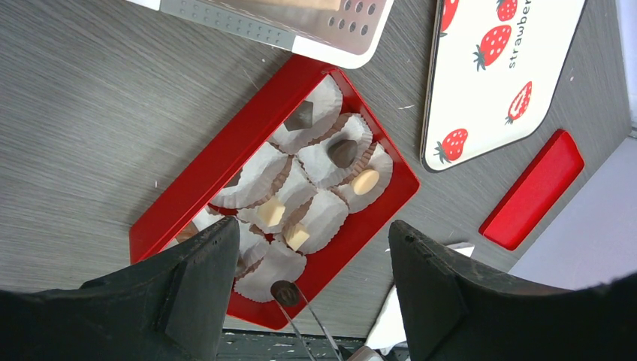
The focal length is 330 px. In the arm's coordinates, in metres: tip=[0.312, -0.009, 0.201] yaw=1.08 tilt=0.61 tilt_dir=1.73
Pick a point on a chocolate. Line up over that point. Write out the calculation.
Chocolate: at (341, 150)
Spot straight below the gripper: (215, 112)
Offset right in the image ≈ 0.122 m
Offset up in the image ≈ -0.056 m
Image right, in the arm's axes = (cos(yaw), sin(yaw)) = (cos(1.08), sin(1.08)) = (0.471, 0.882)
Image up, in the arm's axes = (-sin(yaw), cos(yaw)) = (-0.882, 0.471)
Move = offset right × image right + offset up × image up = 0.122 × (0.471, 0.882) + (-0.056) × (-0.882, 0.471) = (0.107, 0.081) m
New position = tip + move = (0.312, -0.009) + (0.107, 0.081) = (0.419, 0.072) m
Length of the move = √(0.107² + 0.081²) = 0.134 m
Lined up already (within 0.02 m)? 0.134 ≥ 0.02, so no
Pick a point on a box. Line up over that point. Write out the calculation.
Box: at (202, 180)
Spot straight below the gripper: (215, 112)
Offset right in the image ≈ -0.026 m
Offset up in the image ≈ -0.046 m
Image right, in the arm's axes = (cos(yaw), sin(yaw)) = (cos(1.08), sin(1.08)) = (0.471, 0.882)
Image up, in the arm's axes = (-sin(yaw), cos(yaw)) = (-0.882, 0.471)
Move = offset right × image right + offset up × image up = -0.026 × (0.471, 0.882) + (-0.046) × (-0.882, 0.471) = (0.028, -0.045) m
New position = tip + move = (0.312, -0.009) + (0.028, -0.045) = (0.340, -0.054) m
Length of the move = √(0.028² + (-0.045)²) = 0.053 m
Lined up already (within 0.02 m)? 0.053 ≥ 0.02, so no
